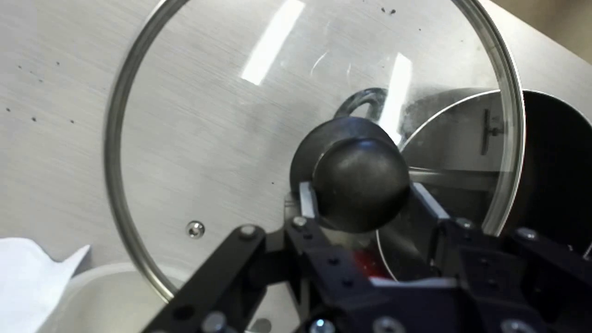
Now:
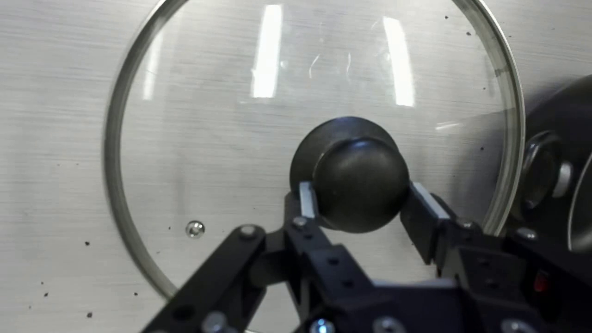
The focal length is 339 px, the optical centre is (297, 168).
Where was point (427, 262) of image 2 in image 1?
on the gripper
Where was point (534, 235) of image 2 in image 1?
on the gripper
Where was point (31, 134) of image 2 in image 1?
out of view
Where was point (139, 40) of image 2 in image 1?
moved
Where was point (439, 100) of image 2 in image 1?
[344, 61]
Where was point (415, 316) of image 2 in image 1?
on the gripper
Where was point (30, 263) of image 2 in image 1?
out of view
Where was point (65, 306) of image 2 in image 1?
out of view
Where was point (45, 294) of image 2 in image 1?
out of view
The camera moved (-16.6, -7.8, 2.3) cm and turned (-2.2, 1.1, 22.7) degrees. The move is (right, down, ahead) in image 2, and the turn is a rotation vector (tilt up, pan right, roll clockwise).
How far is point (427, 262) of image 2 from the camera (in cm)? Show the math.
In image 1: it moves with the camera, so can't triangulate
Estimated depth ≈ 14.2 cm
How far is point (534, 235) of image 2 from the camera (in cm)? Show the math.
In image 1: it moves with the camera, so can't triangulate
Estimated depth ≈ 11.8 cm
